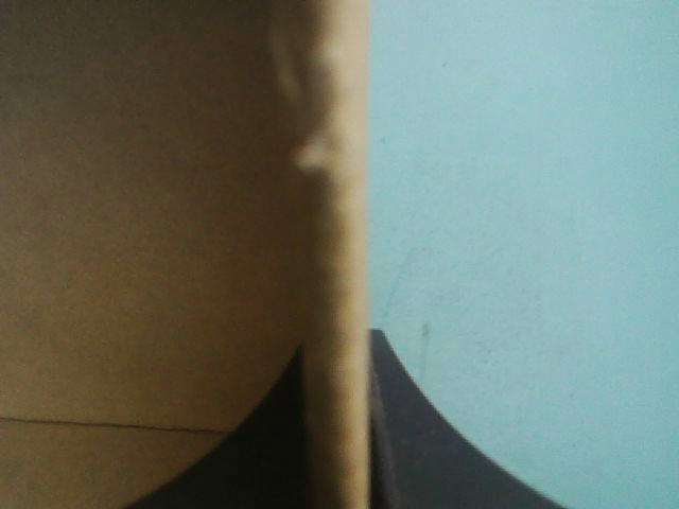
Going straight from the surface at <400, 157> to the surface at <642, 341> covers 8.7 in.
Ranking the surface at <625, 461> and the surface at <604, 144> by depth, the farther comes out as the surface at <604, 144>.
The distance from the camera to the surface at <400, 157> is 15.4 in.
Of the surface at <425, 485> and the surface at <642, 341>, nearest the camera position is the surface at <425, 485>.
Looking through the camera, the surface at <382, 122> is about 15.6 in away.
The surface at <544, 355> lies at roughly 14.6 in from the camera.
